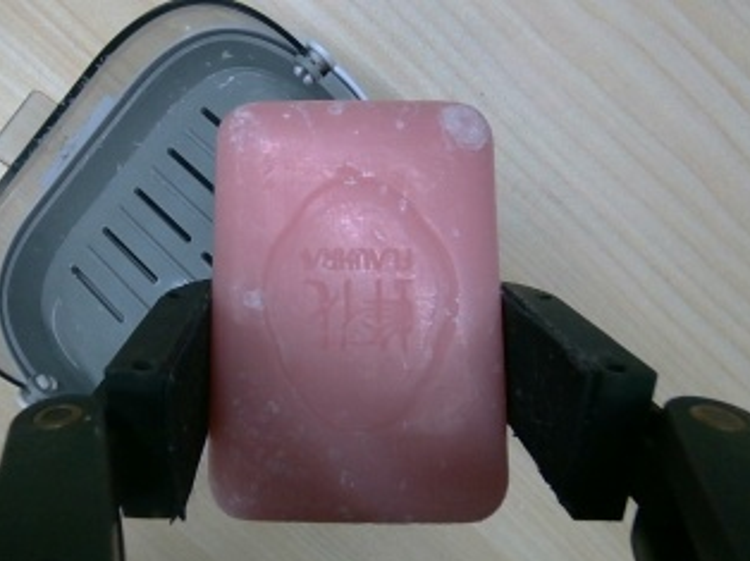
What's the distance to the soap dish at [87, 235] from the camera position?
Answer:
167 mm from the camera.
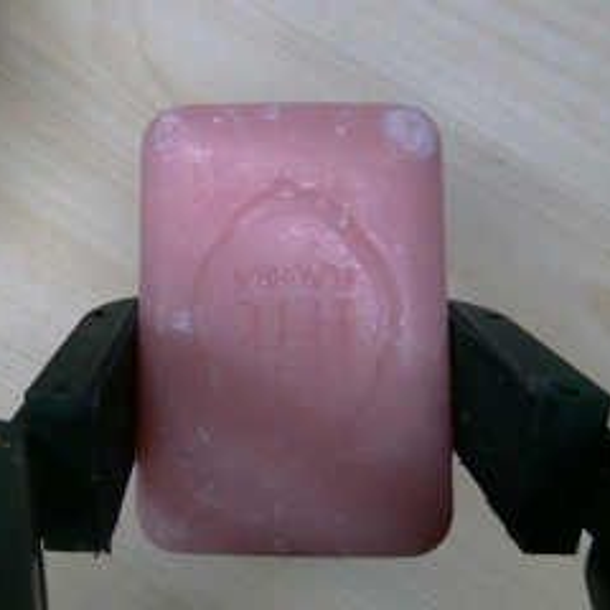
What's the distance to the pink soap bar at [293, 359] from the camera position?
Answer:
86 mm from the camera.
